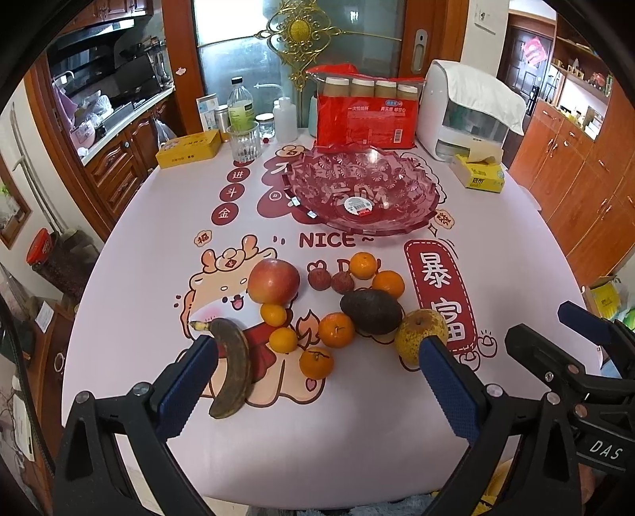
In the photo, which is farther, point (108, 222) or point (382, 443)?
point (108, 222)

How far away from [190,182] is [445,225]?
22.93 inches

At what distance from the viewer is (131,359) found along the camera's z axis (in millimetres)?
275

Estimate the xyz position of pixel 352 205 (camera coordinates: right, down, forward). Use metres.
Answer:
(0.069, -0.120, 0.449)

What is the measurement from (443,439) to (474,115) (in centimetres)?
71.2

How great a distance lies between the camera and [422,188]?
0.415 meters

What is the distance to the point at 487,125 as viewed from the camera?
46.5 centimetres

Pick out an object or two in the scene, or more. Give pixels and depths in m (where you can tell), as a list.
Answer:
- dark avocado (371,312): 0.285 m
- yellow tissue box (478,173): 0.482 m
- browned banana (234,365): 0.260 m
- red apple (274,281): 0.295 m
- glass tumbler (244,142)
- worktop (357,449): 0.228 m

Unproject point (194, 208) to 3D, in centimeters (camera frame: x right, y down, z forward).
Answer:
(-25.4, -12.8, 45.6)

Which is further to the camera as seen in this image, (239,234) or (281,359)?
(239,234)

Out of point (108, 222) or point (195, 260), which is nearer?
point (195, 260)

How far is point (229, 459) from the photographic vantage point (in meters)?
0.215

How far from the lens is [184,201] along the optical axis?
470 millimetres

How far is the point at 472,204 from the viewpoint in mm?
483

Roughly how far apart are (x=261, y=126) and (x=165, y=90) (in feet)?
5.972

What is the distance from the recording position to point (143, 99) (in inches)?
48.51

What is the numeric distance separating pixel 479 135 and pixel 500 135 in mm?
90

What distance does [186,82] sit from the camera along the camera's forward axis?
49.9cm
